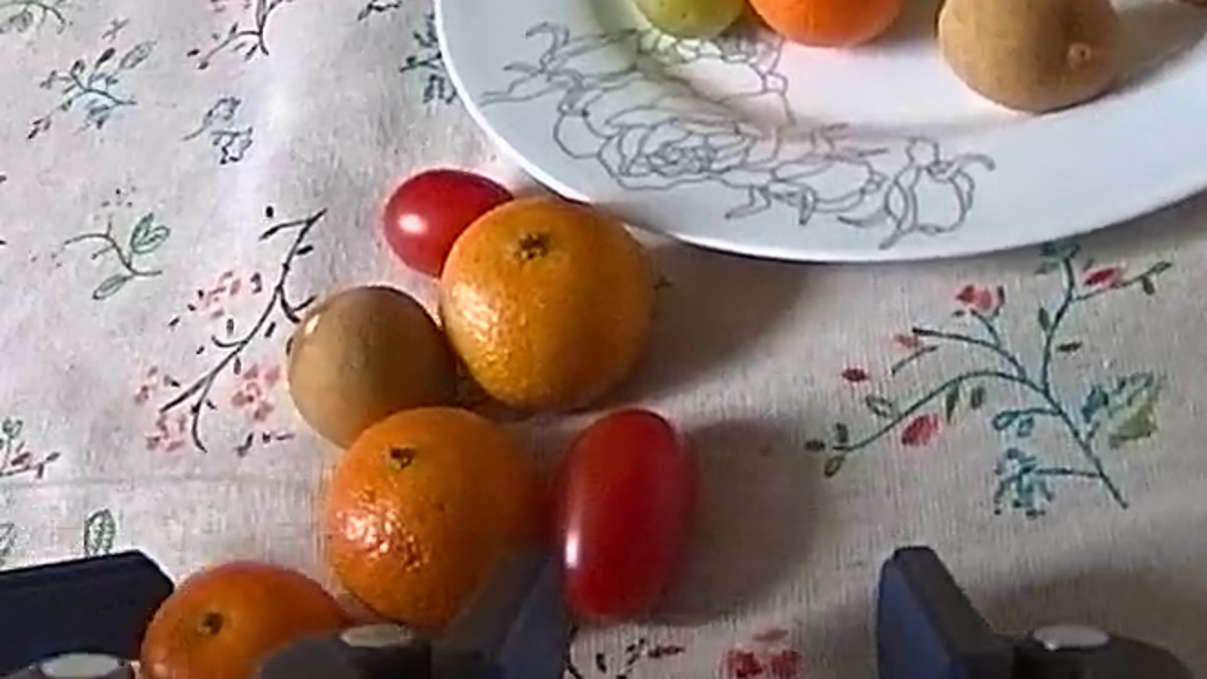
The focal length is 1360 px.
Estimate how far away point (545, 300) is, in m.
0.201
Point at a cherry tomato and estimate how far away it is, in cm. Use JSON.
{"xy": [627, 488], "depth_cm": 18.6}
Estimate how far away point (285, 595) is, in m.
0.184
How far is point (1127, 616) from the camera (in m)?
0.169
